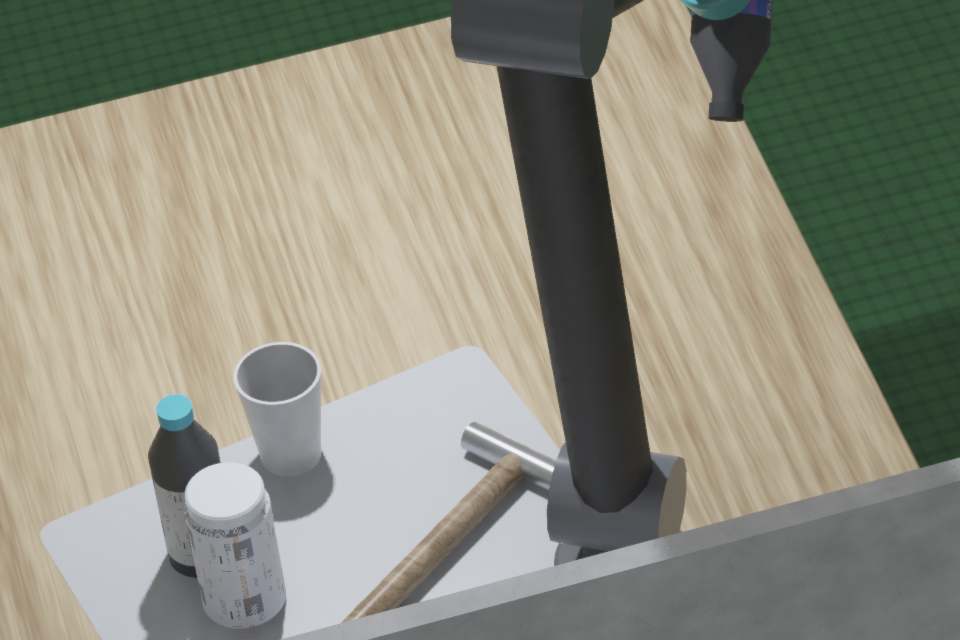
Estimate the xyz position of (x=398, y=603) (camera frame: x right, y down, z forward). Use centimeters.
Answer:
(-6.9, 23.8, 343.5)

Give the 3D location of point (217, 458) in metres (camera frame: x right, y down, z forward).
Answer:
(-0.220, 0.116, 3.423)

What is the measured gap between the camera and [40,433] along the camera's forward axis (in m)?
3.633

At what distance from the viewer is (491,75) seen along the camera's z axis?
154.62 inches

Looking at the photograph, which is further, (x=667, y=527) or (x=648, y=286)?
(x=648, y=286)

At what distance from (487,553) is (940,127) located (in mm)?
1783

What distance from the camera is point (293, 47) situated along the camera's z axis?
533.3cm

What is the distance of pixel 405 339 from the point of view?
3679mm

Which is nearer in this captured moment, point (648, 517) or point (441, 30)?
point (648, 517)

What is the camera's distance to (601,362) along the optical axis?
3176 mm

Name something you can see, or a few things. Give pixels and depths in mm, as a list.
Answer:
- bottle (731, 55): 3469 mm
- jar (234, 545): 3367 mm

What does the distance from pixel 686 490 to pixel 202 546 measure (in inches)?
15.93

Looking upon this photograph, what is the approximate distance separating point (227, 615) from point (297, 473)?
0.186 m

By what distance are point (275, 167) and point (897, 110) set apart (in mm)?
1477

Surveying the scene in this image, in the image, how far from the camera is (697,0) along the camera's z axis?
338.8cm

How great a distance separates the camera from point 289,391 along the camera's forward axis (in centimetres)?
357.2

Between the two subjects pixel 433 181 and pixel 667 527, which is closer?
pixel 667 527

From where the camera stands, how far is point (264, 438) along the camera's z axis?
3533 mm
